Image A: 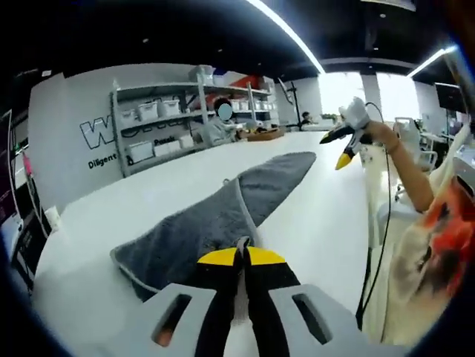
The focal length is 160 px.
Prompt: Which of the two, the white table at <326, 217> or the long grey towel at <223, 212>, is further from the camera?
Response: The long grey towel

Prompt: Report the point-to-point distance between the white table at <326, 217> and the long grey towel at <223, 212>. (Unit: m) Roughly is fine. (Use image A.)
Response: 0.2 meters

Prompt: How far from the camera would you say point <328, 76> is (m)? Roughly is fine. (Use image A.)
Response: 4.1 meters

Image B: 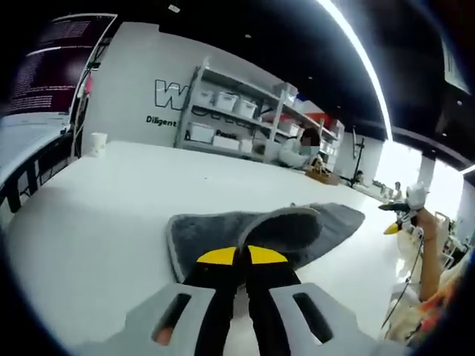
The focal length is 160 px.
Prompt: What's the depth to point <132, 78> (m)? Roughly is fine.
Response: 1.7 meters

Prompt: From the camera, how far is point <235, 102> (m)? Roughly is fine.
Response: 2.3 meters

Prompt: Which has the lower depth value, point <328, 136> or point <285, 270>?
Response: Point <285, 270>

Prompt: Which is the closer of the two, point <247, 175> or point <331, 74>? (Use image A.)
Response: Point <247, 175>

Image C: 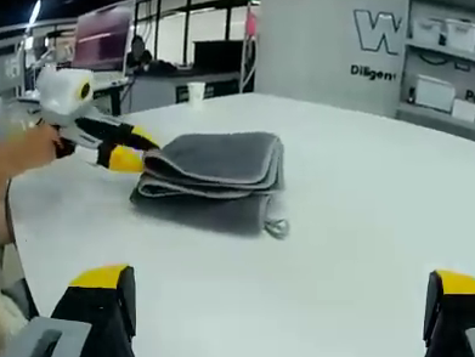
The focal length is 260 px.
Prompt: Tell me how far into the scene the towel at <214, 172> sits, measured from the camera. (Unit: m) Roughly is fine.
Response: 0.3 meters

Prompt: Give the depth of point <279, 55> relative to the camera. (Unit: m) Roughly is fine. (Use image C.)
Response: 2.7 meters

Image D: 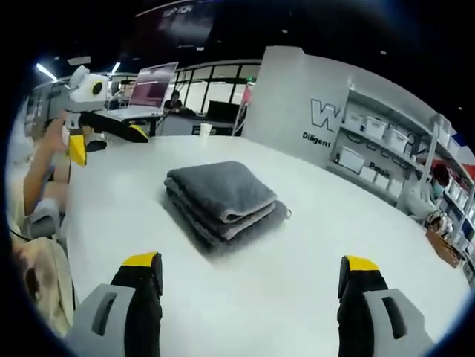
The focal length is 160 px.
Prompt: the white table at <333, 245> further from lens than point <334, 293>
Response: Yes

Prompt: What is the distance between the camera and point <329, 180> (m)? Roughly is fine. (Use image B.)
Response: 1.3 meters

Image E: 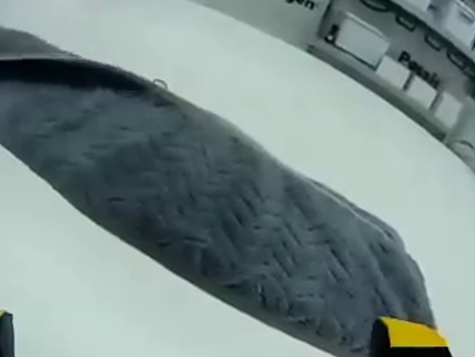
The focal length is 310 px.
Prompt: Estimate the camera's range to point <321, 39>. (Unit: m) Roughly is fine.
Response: 2.1 meters

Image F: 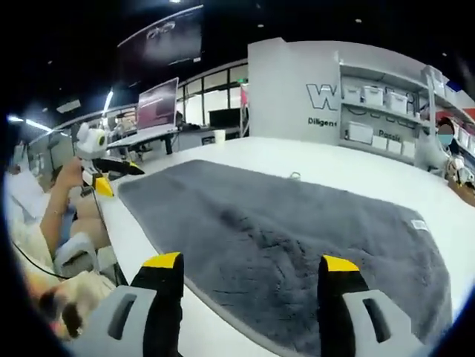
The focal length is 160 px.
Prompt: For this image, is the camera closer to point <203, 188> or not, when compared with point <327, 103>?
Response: Yes

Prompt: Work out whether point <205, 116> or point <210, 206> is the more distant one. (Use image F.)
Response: Point <205, 116>

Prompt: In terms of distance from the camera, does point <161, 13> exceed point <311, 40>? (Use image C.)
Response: Yes

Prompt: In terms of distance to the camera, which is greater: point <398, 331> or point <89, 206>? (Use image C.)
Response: Point <89, 206>

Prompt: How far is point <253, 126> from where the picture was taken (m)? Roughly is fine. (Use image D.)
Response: 2.9 meters

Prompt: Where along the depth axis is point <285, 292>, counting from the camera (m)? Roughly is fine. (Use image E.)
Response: 0.2 meters

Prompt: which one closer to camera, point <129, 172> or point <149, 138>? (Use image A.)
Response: Point <129, 172>

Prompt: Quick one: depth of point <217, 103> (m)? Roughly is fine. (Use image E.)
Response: 0.4 meters

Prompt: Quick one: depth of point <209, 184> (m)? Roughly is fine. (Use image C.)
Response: 0.3 meters

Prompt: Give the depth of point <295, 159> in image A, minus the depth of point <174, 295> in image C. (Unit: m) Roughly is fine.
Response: 0.4 meters

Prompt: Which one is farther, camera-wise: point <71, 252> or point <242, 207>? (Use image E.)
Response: Point <242, 207>

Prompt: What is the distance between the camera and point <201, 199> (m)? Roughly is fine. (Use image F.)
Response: 0.3 meters

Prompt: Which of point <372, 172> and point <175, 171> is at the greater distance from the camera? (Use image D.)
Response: Point <372, 172>

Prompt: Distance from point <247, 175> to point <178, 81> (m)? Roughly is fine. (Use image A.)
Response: 3.2 meters

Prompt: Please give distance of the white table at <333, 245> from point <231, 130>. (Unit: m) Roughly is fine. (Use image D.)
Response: 2.9 meters

